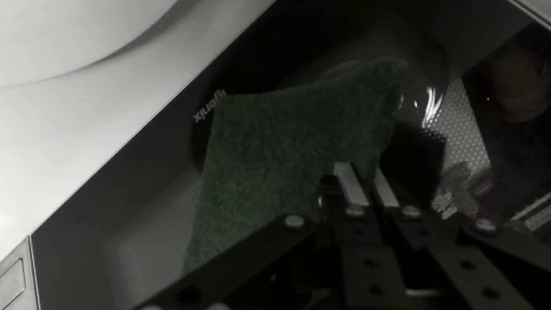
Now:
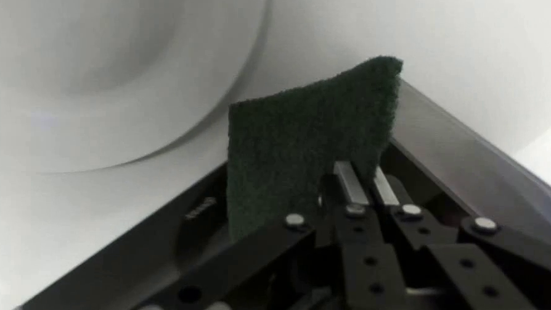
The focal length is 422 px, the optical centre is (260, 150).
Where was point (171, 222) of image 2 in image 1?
[177, 126]
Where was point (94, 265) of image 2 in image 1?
[98, 186]
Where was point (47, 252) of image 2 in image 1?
[42, 176]
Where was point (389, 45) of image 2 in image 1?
out of view
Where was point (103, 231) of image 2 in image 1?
[100, 145]
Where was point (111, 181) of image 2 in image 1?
[92, 84]
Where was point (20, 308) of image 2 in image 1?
[29, 238]
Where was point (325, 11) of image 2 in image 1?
out of view
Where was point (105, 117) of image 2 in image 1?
out of view
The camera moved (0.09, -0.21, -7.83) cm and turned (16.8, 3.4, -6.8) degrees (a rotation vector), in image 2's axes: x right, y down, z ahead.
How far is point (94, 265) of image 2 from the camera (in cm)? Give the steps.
In image 1: (98, 186)
Lens distortion: small
Without the rotation = (98, 186) rotated by (-16.8, -3.4, 6.8) degrees = (45, 297)
Parallax in x = 45 − 94 = -49 px
Pixels from centre = 45 − 260 = -215 px
Depth = (focal length × move right − pixels from centre × move ahead) ÷ parallax = (422 × 0.09 − (-215) × (-7.83)) ÷ (-49) = (37.98 − 1683.45) ÷ (-49) = -1645.47 ÷ (-49) = 33.6 cm
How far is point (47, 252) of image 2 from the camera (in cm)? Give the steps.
In image 1: (42, 176)
Lens distortion: small
Without the rotation = (42, 176) rotated by (-16.8, -3.4, 6.8) degrees = (-14, 278)
Parallax in x = -14 − 47 = -61 px
Pixels from centre = -14 − 260 = -274 px
Depth = (focal length × move right − pixels from centre × move ahead) ÷ parallax = (422 × 0.09 − (-274) × (-7.83)) ÷ (-61) = (37.98 − 2145.42) ÷ (-61) = -2107.44 ÷ (-61) = 34.5 cm
